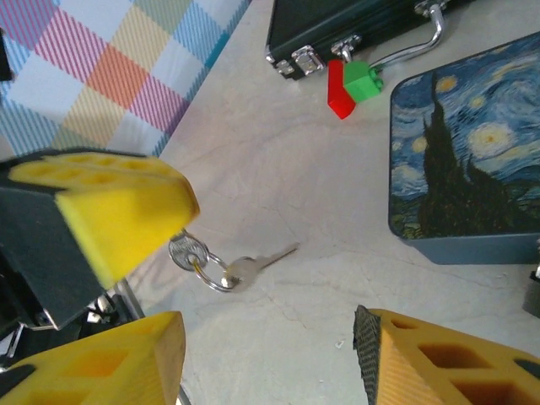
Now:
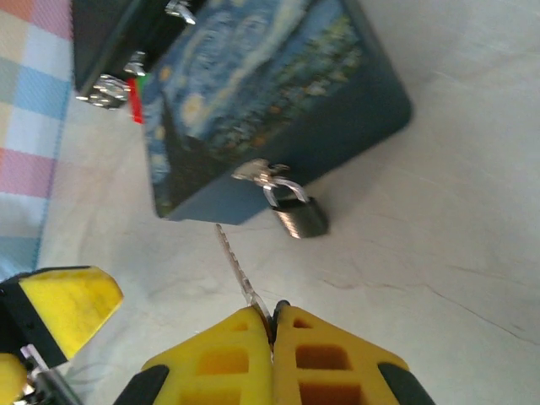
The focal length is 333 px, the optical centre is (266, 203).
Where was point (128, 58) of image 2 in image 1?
[342, 38]
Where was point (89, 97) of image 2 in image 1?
[277, 61]
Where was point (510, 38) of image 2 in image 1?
out of view
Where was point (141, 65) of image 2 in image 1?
[351, 49]
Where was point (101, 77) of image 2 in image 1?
[304, 47]
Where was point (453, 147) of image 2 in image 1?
out of view
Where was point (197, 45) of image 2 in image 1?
[514, 70]
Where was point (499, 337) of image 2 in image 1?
out of view
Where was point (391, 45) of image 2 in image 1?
out of view
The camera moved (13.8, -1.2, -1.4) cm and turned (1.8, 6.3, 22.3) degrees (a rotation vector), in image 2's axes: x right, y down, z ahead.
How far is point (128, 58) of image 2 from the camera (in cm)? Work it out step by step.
In image 1: (342, 38)
Lens distortion: small
Without the rotation = (342, 38) rotated by (-1.8, -6.3, -22.3) degrees = (240, 43)
Parallax in x = 240 - 128 = 112 px
Pixels from centre = 240 - 266 = -26 px
Depth = (focal length × move right - pixels from centre × move ahead) / parallax = (333 × 13.8 - (-26) × (-1.4)) / 112 = (4595.4 - 36.4) / 112 = 4559 / 112 = 40.7 cm
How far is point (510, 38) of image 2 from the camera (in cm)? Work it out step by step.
In image 1: out of view, so can't triangulate
Depth by eye ≈ 17.1 cm
